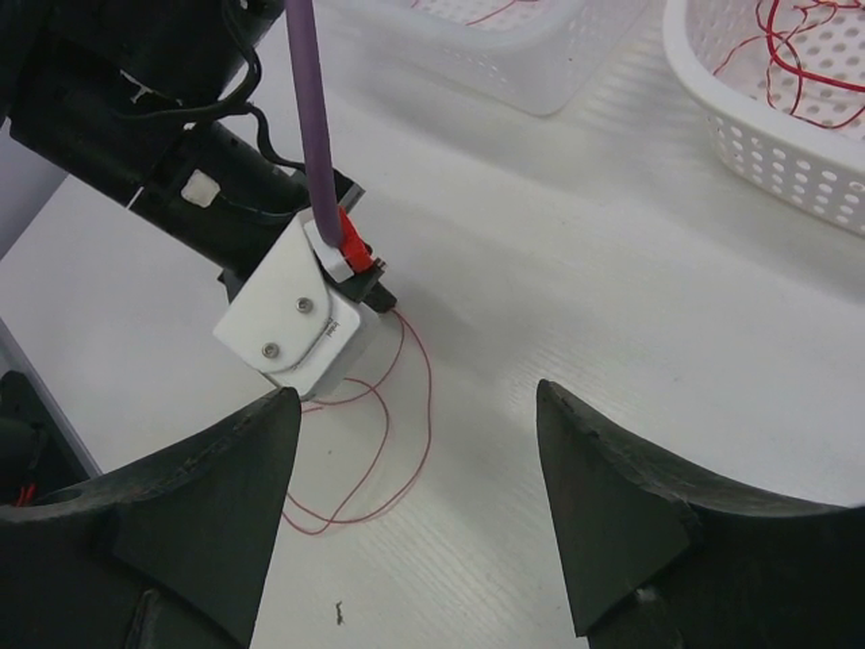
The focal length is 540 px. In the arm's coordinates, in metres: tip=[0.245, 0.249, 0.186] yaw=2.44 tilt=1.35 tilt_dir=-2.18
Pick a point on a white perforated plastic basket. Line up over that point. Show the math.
White perforated plastic basket: at (808, 165)
Spot straight below the gripper: (545, 489)
Offset right in the image: about 0.142 m
Offset up in the image: about 0.114 m
Image right, in the arm's axes = (cos(yaw), sin(yaw)) = (cos(2.44), sin(2.44)) = (-0.764, 0.645)
Image up, in the arm's axes = (-sin(yaw), cos(yaw)) = (-0.645, -0.764)
Move = offset right * image right + offset up * image up = 0.142 * (-0.764, 0.645) + 0.114 * (-0.645, -0.764) = (-0.182, 0.004) m
Target = tip + move = (0.245, 0.249) + (-0.182, 0.004) = (0.063, 0.253) m
Distance to move = sqrt((-0.182)^2 + 0.004^2) = 0.182 m
Lined up to begin with (within 0.02 m)? 0.182 >= 0.02, so no
